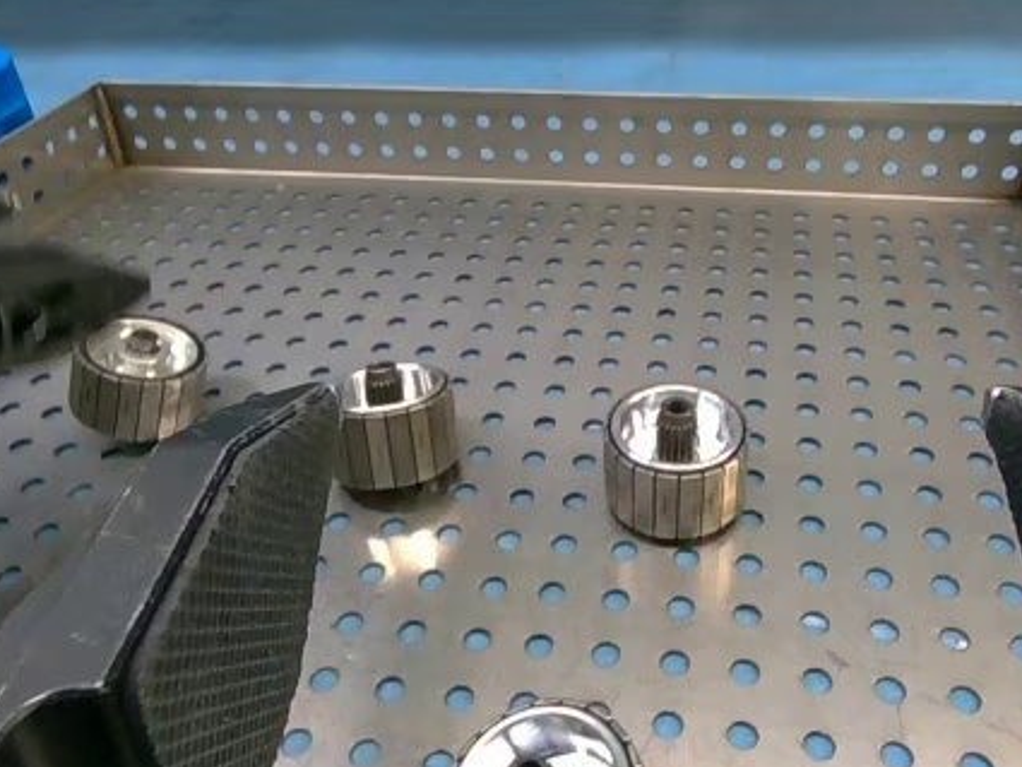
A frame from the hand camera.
I'm curious how wide the metal roller at x=672, y=436 is. Roughly is fine. 3 cm
